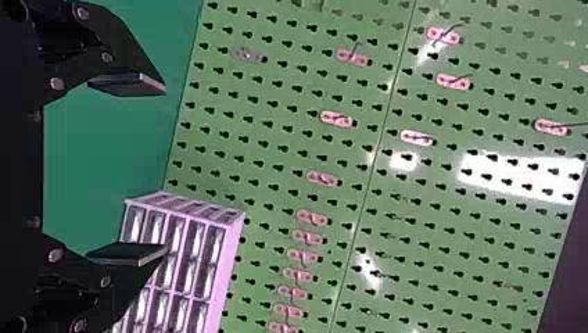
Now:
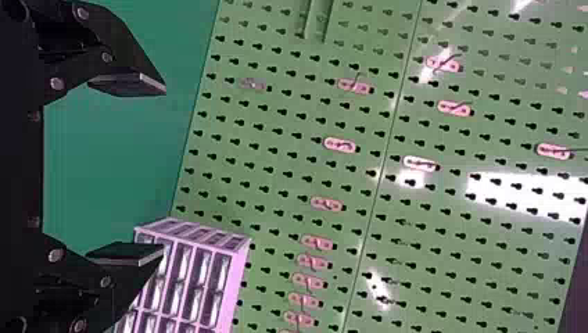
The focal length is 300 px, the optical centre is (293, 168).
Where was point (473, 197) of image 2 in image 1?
[469, 173]
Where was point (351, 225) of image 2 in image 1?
[346, 200]
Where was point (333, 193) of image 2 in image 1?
[329, 168]
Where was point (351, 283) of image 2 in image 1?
[345, 258]
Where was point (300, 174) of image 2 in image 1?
[295, 148]
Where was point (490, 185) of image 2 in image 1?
[486, 160]
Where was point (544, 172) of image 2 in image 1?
[541, 148]
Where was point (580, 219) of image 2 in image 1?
[573, 195]
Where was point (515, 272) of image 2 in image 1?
[507, 247]
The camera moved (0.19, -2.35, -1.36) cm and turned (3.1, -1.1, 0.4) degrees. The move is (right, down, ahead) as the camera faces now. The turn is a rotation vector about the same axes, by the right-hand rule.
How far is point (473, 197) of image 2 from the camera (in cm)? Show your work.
Same point in image 1: (469, 173)
Lens distortion: small
With the camera's turn undone = (469, 173) rotated by (-3.1, 1.1, -0.4) degrees = (477, 188)
Parallax in y = 188 - 197 = -9 px, too small to triangulate
Depth by eye ≈ 73.9 cm
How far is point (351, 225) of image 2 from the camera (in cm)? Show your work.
Same point in image 1: (346, 200)
Lens distortion: small
With the camera's turn undone = (346, 200) rotated by (-3.1, 1.1, -0.4) degrees = (353, 216)
Parallax in y = 216 - 225 = -9 px, too small to triangulate
Depth by eye ≈ 74.5 cm
